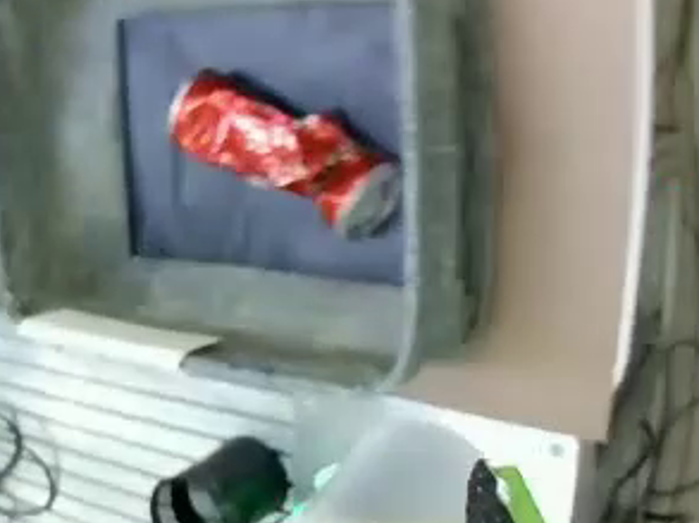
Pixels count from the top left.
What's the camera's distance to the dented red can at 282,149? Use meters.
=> Roughly 0.469 m from the viewpoint.
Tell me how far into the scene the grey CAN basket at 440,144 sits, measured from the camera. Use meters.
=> Maybe 0.393 m.
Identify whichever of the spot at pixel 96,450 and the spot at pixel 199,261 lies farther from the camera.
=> Looks like the spot at pixel 96,450.
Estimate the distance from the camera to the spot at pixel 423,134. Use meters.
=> Somewhere near 0.380 m.
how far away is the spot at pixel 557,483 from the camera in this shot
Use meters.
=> Maybe 0.617 m.
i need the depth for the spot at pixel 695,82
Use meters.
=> Roughly 1.178 m.
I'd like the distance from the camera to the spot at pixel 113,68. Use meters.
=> Close to 0.548 m.
